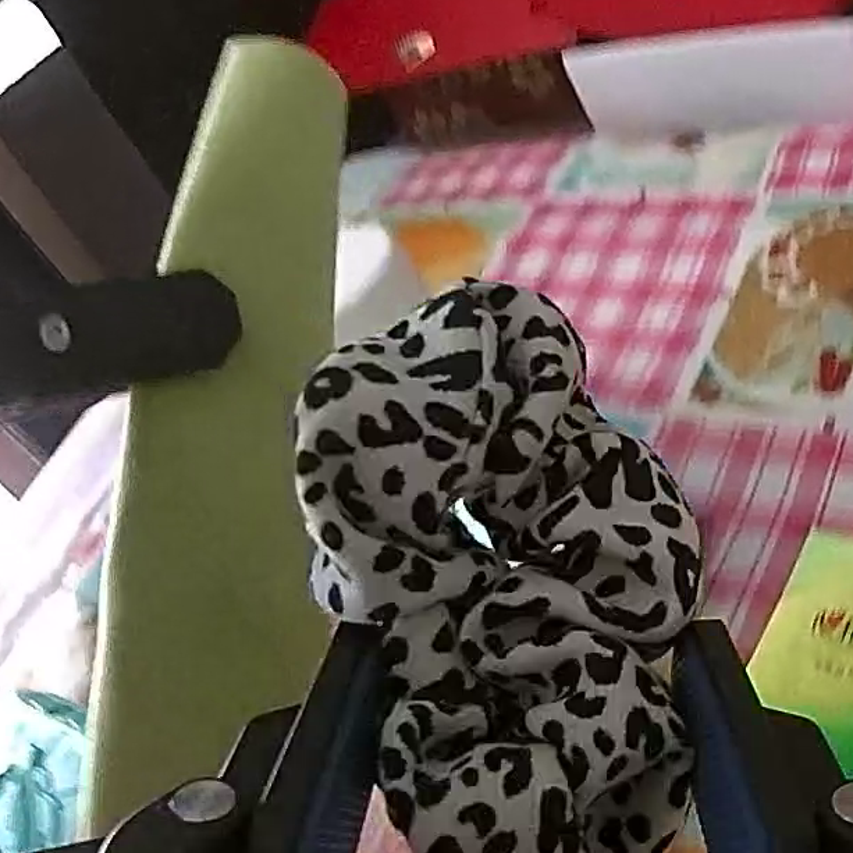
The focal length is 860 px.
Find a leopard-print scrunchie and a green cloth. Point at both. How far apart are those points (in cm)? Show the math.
Leopard-print scrunchie: at (533, 768), depth ≈ 9.6 cm
Green cloth: at (209, 636), depth ≈ 13.2 cm
Difference in the image plane ≈ 5.3 cm
Depth difference = 13.2 − 9.6 = 3.6 cm
Straight-line distance = √(difference in the image plane² + depth difference²) = √(5.3² + 3.6²) = 6.4 cm
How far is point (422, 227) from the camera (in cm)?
45.5
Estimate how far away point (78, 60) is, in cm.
58.2
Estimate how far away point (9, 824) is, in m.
0.171
